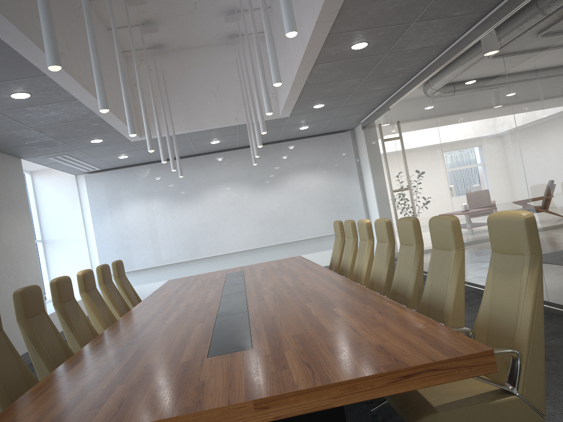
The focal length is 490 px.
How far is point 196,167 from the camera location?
39.2 ft

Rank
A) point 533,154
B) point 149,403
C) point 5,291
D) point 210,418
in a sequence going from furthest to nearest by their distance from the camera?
1. point 5,291
2. point 533,154
3. point 149,403
4. point 210,418

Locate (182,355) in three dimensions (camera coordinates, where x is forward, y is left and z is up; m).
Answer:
(2.94, 0.60, -0.87)

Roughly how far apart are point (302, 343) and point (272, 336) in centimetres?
33

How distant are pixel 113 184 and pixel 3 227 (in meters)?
4.09

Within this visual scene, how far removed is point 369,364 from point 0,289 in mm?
6951

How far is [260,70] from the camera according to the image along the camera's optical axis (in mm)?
4778

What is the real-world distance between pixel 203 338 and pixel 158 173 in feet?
29.9

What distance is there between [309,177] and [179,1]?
592cm

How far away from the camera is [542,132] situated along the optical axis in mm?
5109

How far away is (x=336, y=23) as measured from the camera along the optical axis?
5083 mm

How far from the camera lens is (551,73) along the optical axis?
4.82 metres

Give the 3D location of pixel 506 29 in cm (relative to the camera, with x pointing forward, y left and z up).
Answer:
(541, -250, 201)

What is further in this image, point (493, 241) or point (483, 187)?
point (483, 187)

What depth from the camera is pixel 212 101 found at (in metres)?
9.04

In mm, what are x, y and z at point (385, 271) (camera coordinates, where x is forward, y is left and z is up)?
(5124, -1089, -633)

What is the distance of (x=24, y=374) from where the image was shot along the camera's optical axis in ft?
11.9

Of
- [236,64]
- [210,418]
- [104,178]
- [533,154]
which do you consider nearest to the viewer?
[210,418]

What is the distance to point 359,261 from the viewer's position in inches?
246

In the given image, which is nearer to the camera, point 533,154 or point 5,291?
point 533,154

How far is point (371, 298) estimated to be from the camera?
12.0 feet

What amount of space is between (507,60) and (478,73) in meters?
0.66

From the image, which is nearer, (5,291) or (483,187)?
(483,187)
